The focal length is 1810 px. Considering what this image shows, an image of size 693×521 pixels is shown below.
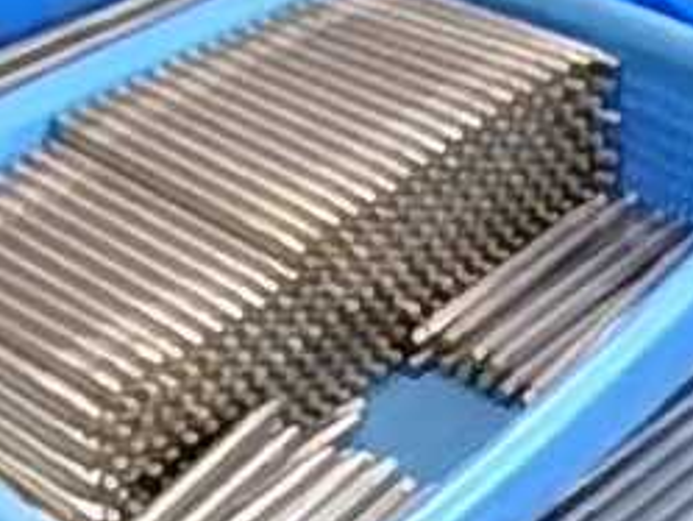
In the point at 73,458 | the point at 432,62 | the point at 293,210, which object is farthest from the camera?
the point at 432,62

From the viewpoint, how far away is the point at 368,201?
531mm

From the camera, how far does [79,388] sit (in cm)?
46.4

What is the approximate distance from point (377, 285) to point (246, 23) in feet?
0.354

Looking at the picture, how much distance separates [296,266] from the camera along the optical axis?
1.685 feet

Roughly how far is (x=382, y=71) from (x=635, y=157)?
0.293ft

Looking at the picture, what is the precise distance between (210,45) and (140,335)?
0.139 meters

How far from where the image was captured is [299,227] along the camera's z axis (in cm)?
51.9

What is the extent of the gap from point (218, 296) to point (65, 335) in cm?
4.5

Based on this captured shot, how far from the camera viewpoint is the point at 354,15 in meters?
0.605

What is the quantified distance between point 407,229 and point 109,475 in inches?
5.07

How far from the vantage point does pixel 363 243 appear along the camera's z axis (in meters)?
0.532

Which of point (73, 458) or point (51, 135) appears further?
point (51, 135)

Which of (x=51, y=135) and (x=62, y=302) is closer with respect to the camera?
(x=62, y=302)

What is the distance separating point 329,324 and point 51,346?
9.4 cm

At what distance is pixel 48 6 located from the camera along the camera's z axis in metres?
0.698

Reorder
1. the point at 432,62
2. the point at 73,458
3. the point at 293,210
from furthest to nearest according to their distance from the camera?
the point at 432,62, the point at 293,210, the point at 73,458

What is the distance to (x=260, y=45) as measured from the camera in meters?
0.587

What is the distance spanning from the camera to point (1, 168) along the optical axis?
0.534 meters

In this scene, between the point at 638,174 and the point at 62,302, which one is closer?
the point at 62,302

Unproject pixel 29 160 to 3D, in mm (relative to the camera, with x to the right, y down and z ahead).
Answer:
(-94, -30, 541)

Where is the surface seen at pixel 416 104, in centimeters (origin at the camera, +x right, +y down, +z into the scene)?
(2.2, -4.9, 56.8)

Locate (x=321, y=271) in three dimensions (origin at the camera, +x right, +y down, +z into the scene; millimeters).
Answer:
(-7, 3, 522)
